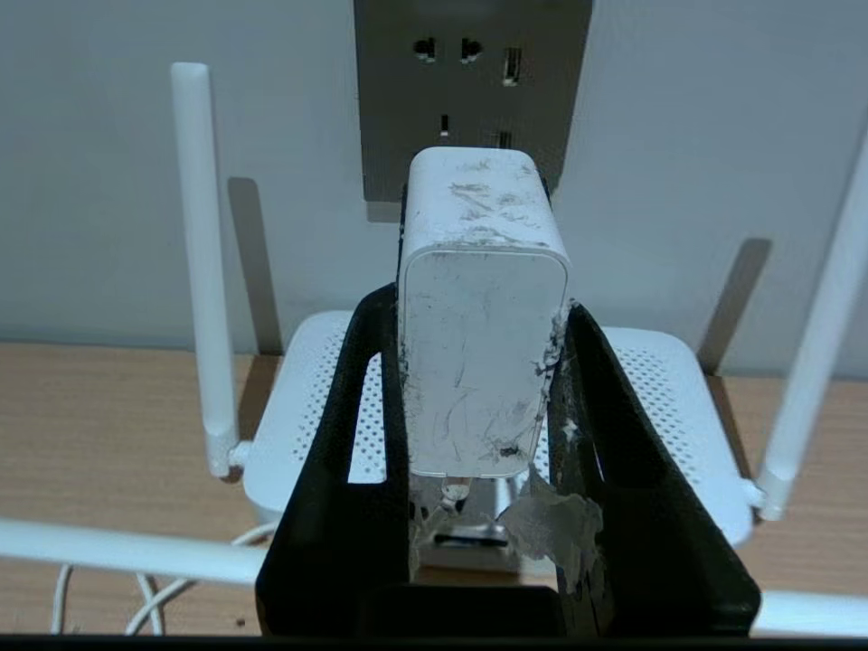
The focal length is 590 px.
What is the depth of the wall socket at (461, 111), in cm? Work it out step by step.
Actual size ≈ 8.9 cm
Opposite edges: (358, 111), (573, 111)
Apparent size = 573 - 358 = 215 px
Distance from the camera = focal length × actual size / apparent size = 590 × 8.9 / 215 = 24.4 cm
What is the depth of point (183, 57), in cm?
25.4
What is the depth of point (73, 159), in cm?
28.5
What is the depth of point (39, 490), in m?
0.29
